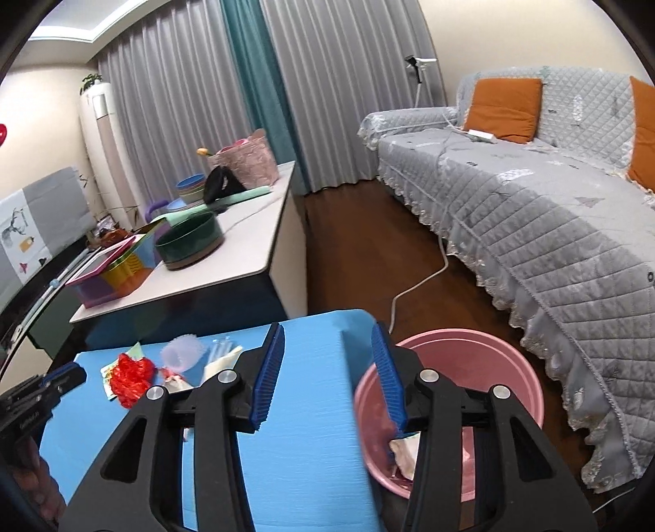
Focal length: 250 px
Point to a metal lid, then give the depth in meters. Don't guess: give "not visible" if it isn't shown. not visible
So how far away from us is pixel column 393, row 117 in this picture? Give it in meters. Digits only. 1.38
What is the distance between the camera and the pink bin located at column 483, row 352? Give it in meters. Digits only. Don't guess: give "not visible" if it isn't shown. 0.31
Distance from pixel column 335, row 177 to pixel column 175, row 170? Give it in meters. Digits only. 1.47
